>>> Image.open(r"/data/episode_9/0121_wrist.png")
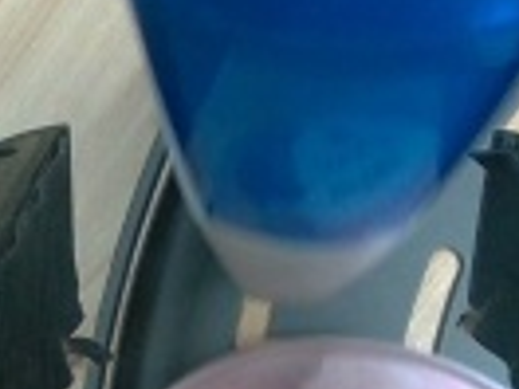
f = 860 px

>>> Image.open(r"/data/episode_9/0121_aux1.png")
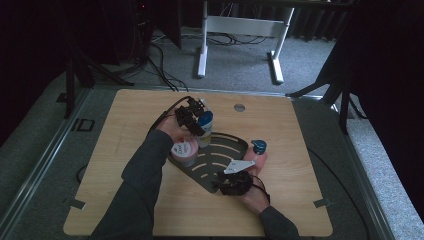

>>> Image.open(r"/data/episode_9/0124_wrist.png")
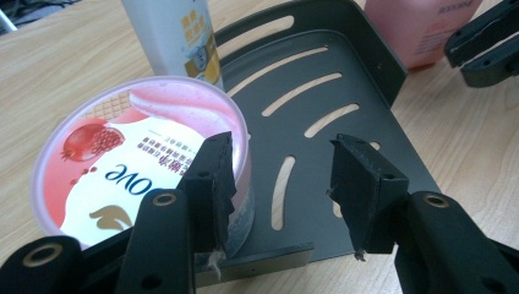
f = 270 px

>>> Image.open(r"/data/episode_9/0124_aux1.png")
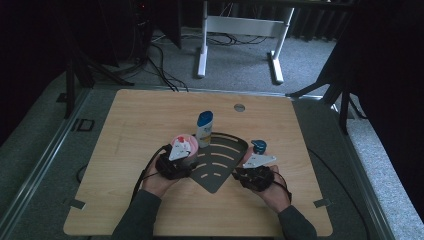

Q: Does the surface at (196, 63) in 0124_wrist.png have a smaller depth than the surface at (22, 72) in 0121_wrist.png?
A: Yes.
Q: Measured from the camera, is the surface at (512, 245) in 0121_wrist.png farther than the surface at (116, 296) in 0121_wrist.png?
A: No.
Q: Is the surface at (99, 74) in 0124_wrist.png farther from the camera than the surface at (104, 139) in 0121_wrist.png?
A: Yes.
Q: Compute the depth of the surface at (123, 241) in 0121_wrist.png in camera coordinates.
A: Approx. 212 millimetres.
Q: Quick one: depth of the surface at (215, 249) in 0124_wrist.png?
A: Approx. 72 millimetres.
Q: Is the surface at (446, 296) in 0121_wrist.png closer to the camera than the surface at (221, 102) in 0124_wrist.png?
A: No.
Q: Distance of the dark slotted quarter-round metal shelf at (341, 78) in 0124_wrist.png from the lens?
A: Approx. 241 millimetres.
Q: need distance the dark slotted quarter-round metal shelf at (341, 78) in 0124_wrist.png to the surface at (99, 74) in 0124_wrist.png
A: Approx. 237 millimetres.
